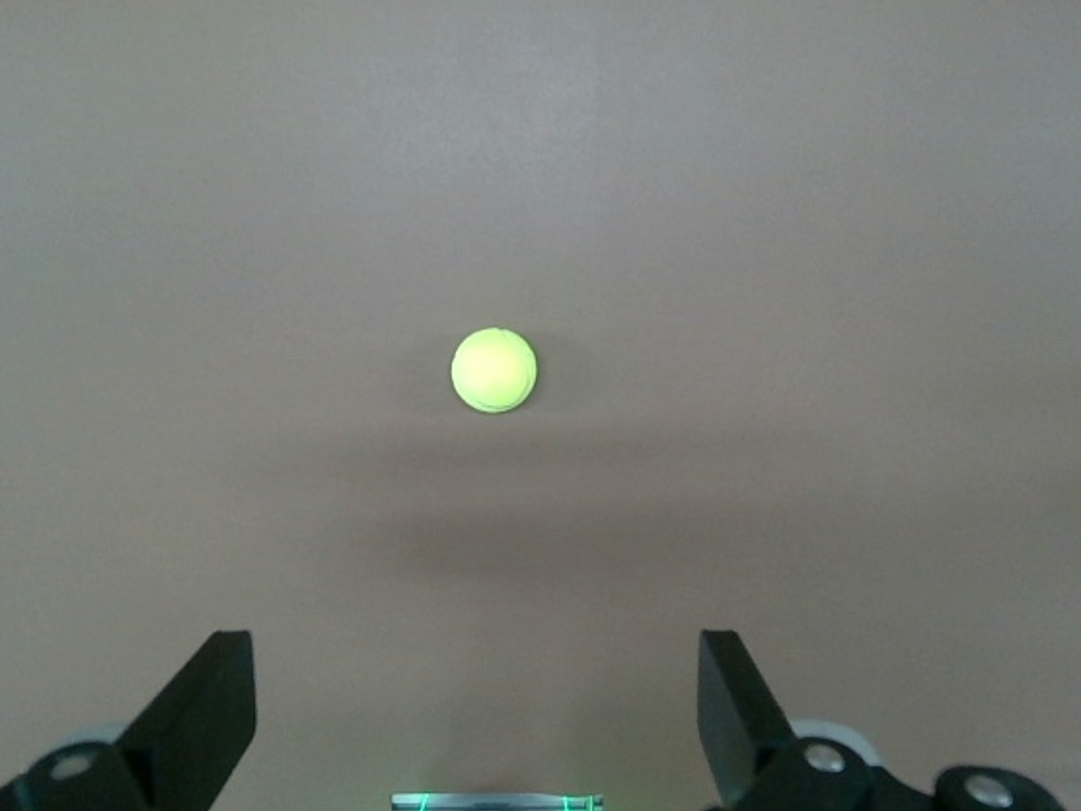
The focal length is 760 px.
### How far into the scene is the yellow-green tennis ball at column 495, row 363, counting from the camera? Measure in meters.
0.570 m from the camera.

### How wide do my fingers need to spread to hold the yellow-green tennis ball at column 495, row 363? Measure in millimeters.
My estimate is 64 mm.

